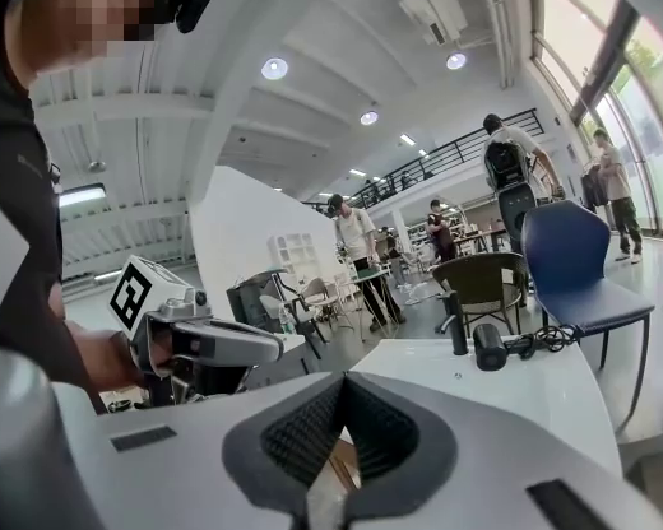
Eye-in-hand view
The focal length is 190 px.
(1) How far is the surface at (264, 293) from me, looking through this camera?
Solution: ~2.41 metres
(2) whether the surface at (432, 124) is farther from the viewer than the surface at (357, 143)
(yes/no)
Solution: no
(3) Roughly how far is the surface at (191, 147) from the surface at (236, 311) in the actual scene?
Solution: ~2.07 metres
(4) Depth reading at the surface at (274, 224)?
Solution: ~4.12 metres
(5) What depth would a depth sensor at the camera report for the surface at (236, 311)?
Solution: ~2.48 metres
